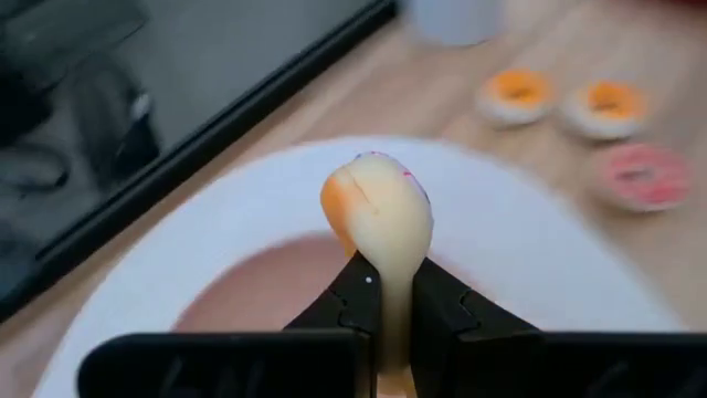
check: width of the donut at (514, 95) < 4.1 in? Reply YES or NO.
YES

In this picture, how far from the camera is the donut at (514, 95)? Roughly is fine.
about 26 cm

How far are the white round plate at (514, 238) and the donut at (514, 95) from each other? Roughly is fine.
about 11 cm

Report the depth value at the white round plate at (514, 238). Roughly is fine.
about 22 cm

